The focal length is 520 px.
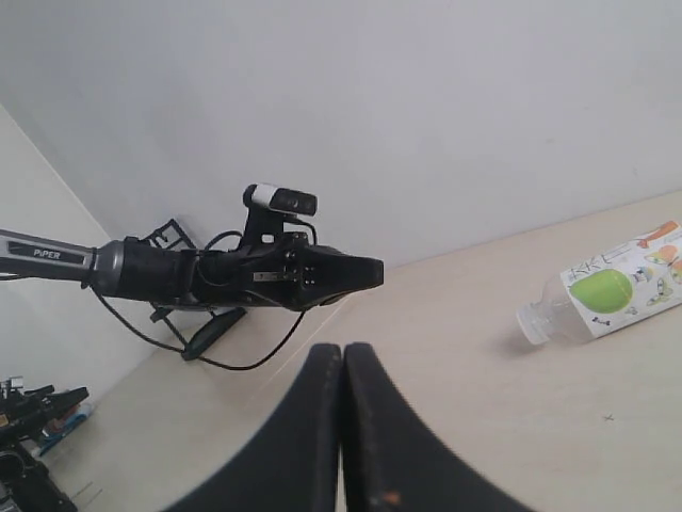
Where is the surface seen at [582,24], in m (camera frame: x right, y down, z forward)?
(0.294, -0.257, 0.644)

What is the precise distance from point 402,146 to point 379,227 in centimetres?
21.1

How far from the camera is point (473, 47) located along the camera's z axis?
0.74m

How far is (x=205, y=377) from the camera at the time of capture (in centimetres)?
132.7

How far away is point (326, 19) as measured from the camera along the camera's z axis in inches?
33.64

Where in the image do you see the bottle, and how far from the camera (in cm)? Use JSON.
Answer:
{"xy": [610, 290], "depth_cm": 49.1}

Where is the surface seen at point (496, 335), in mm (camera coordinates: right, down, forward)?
(191, 121, 644)

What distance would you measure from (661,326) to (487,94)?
16.15 inches

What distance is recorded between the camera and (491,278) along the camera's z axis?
2.586ft

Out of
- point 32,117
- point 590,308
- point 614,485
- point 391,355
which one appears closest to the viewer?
point 614,485

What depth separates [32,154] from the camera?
1822 millimetres

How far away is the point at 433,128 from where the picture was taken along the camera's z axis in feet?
2.80

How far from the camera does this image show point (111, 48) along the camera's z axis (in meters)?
1.26

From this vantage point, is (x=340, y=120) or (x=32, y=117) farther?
(x=32, y=117)

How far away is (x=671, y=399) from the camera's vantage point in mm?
408

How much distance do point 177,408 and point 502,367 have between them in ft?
2.94

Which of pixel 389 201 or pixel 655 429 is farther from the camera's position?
pixel 389 201

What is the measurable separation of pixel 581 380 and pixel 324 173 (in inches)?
27.03
